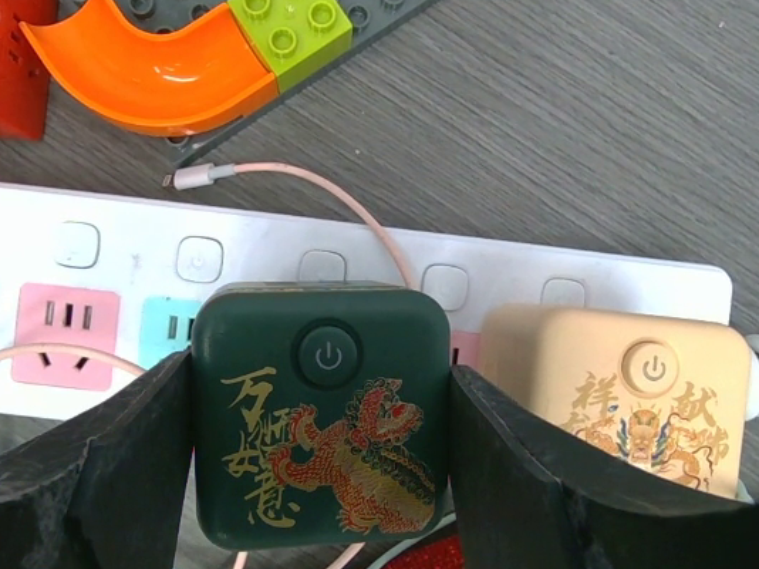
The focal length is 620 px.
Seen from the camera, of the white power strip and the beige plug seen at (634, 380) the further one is the white power strip.
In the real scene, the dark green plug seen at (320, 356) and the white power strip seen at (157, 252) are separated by 101 mm, point to point.
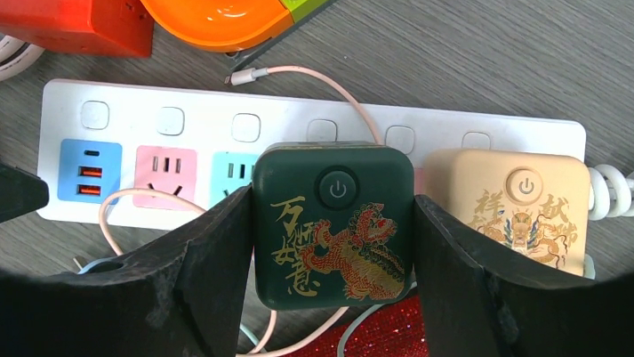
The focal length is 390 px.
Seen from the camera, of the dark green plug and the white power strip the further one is the white power strip.
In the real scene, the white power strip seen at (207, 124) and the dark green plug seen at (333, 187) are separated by 110 mm, point to point.
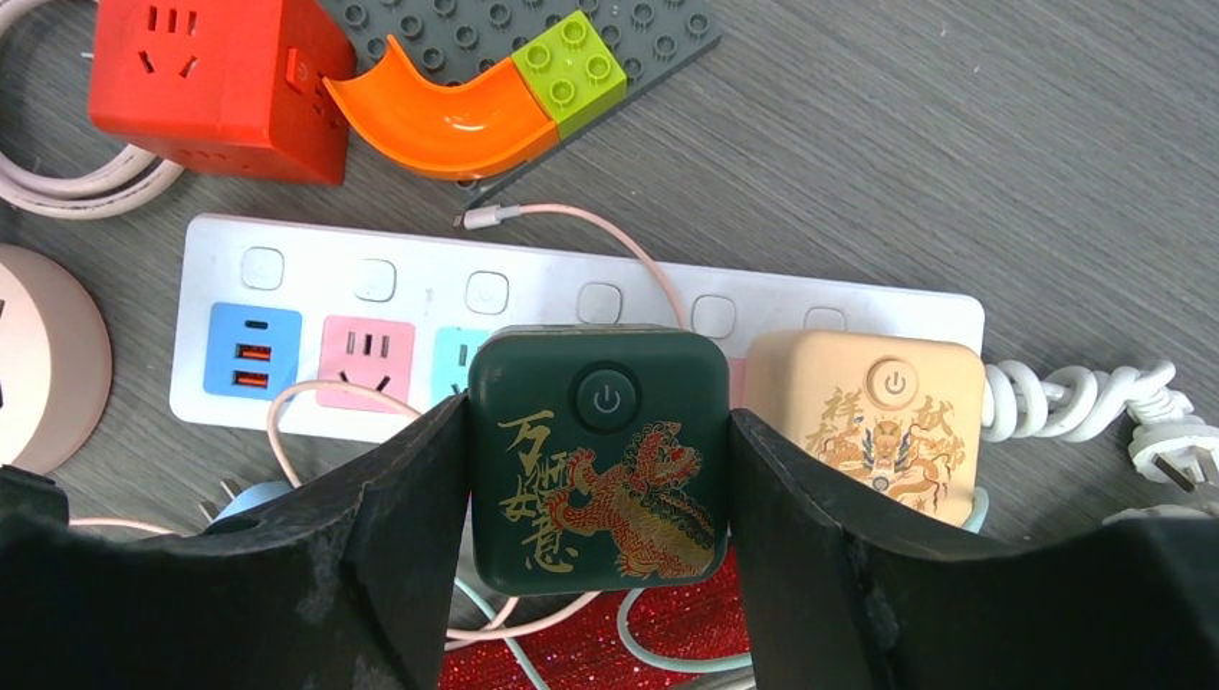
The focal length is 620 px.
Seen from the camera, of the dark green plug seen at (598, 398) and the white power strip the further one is the white power strip.
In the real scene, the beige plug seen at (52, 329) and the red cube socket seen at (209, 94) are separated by 115 mm, point to point.
